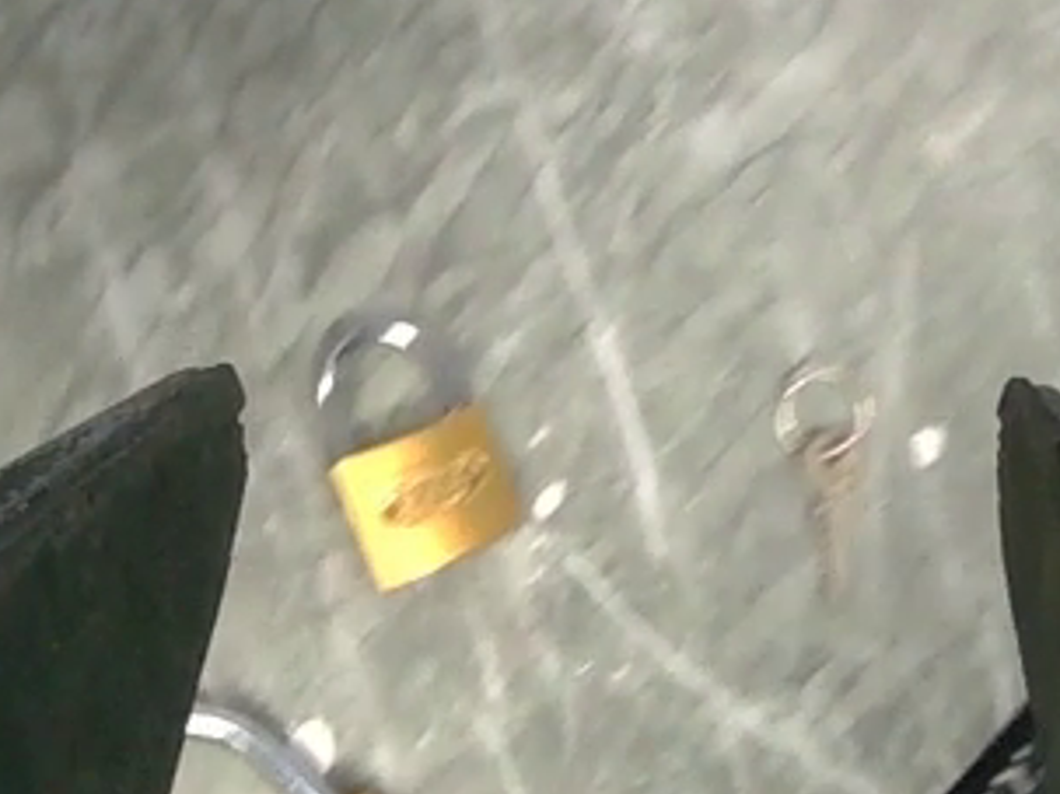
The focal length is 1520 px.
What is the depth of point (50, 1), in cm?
33.5
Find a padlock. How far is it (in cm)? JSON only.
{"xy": [428, 484], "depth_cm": 34.5}
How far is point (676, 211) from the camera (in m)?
0.386
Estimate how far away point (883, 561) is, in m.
0.400
